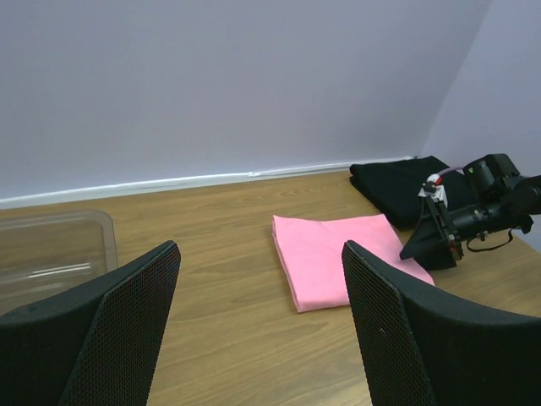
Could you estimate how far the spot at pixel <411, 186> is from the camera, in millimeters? Approximately 796 millimeters.
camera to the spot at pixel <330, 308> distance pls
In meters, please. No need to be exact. The spot at pixel <330, 308> sits about 0.53 meters away.
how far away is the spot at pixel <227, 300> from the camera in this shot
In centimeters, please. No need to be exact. 51 centimeters or so.
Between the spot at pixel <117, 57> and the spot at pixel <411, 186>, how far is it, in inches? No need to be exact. About 27 inches apart.
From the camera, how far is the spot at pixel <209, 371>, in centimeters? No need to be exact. Estimated at 42 centimeters.
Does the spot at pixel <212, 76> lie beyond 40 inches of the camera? No
